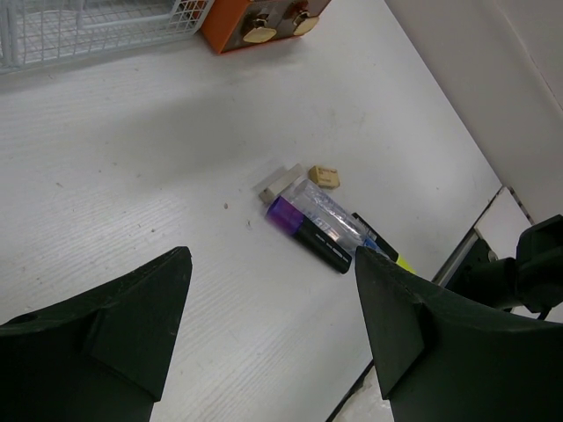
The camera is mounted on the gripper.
Question: From the wrist camera view, how far is the brass knob at 259,34 from the fingertips?
A: 19.3 centimetres B: 31.0 centimetres
Answer: B

